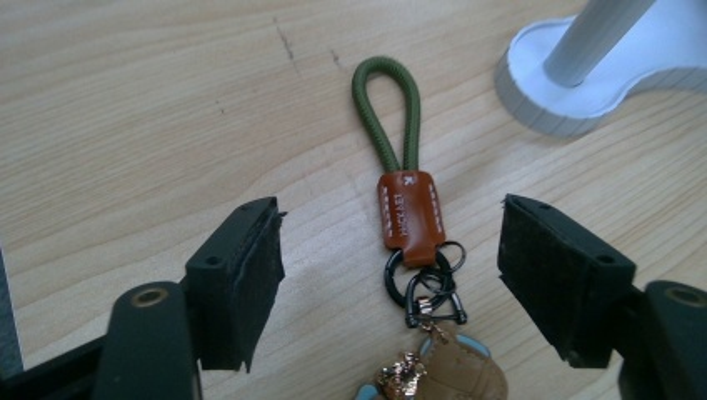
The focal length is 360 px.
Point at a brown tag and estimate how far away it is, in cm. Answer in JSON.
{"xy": [411, 212], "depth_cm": 15.2}
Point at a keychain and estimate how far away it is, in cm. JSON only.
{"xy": [451, 370], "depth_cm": 12.9}
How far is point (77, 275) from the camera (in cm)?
14.7
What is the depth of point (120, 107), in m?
0.174
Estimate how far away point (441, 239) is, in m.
0.150
